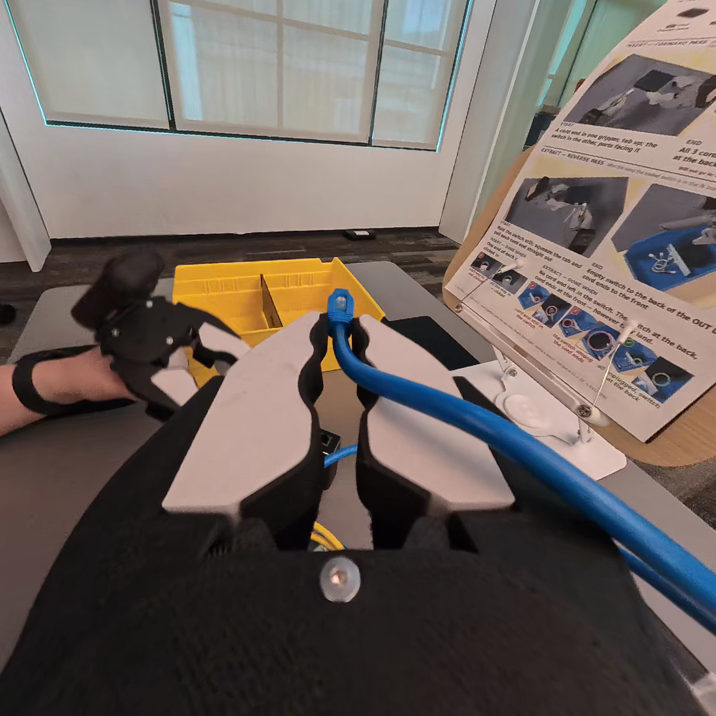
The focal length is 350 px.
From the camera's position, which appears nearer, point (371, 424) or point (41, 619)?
point (41, 619)

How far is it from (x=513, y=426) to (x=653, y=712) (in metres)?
0.038

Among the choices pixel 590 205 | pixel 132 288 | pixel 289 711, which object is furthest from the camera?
pixel 590 205

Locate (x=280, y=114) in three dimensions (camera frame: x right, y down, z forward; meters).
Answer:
(-0.590, -1.852, 2.489)

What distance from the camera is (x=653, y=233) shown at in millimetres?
321

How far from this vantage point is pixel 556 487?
6.4 centimetres

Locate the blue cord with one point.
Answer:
[491,429]

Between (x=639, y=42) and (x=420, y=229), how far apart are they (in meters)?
3.507

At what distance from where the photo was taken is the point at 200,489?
0.067 m

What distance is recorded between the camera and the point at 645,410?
1.030ft

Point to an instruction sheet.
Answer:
[626,236]

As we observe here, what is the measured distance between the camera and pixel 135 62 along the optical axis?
1990mm

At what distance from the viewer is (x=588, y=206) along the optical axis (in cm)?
36.5

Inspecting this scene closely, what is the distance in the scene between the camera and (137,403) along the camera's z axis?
44.9 cm

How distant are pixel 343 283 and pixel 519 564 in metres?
0.593

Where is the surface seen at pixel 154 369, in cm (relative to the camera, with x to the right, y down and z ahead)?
(-17.8, 0.8, 29.9)

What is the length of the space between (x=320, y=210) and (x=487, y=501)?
3.250 m

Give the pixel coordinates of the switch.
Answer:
(330, 442)

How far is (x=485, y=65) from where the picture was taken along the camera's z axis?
2.793 m

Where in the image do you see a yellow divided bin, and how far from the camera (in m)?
[244, 294], 0.611 m

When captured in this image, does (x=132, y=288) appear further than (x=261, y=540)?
Yes
